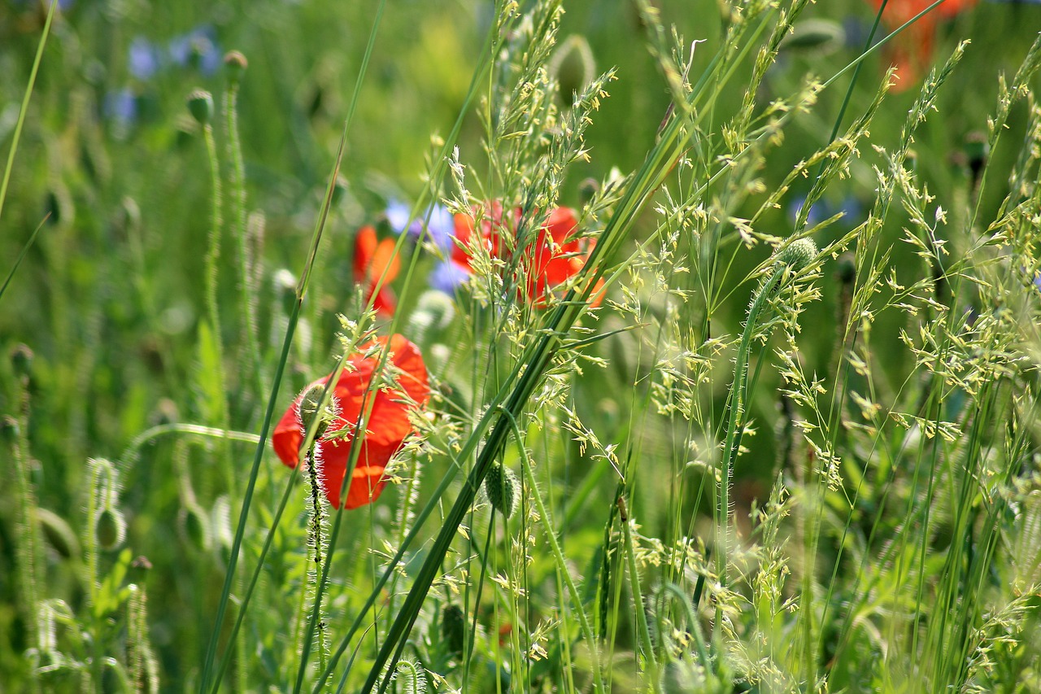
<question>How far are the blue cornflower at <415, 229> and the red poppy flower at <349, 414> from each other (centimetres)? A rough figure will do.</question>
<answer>roughly 27 centimetres</answer>
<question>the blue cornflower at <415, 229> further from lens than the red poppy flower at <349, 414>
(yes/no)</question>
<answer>yes</answer>
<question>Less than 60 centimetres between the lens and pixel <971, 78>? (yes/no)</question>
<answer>no</answer>
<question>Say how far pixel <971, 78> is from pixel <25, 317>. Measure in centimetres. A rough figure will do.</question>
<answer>roughly 60 centimetres</answer>
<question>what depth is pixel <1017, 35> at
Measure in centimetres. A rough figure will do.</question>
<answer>roughly 90 centimetres</answer>
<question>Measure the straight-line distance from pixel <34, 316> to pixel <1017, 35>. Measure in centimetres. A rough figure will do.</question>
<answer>roughly 63 centimetres</answer>
